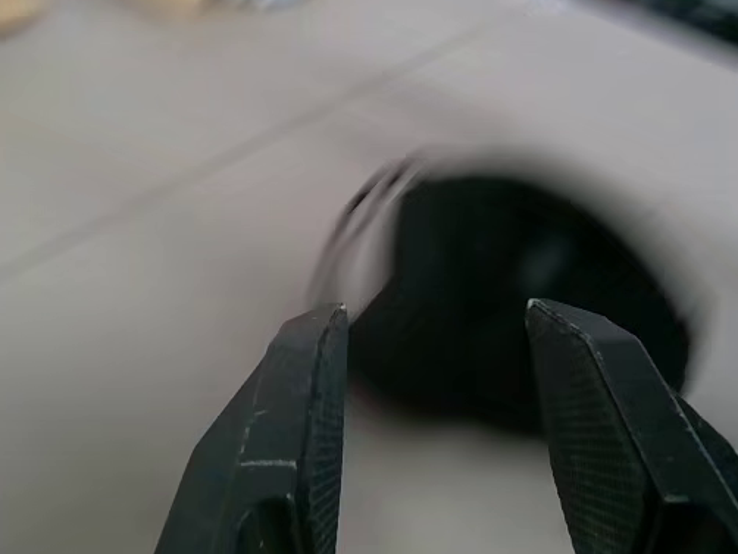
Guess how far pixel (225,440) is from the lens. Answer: 6.6 centimeters
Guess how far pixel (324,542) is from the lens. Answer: 6.7 centimeters
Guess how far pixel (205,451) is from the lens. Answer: 6.6 centimeters
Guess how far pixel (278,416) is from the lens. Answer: 6.7 centimeters
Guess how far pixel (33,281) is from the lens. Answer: 20.9 centimeters
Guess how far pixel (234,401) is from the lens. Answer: 7.1 centimeters
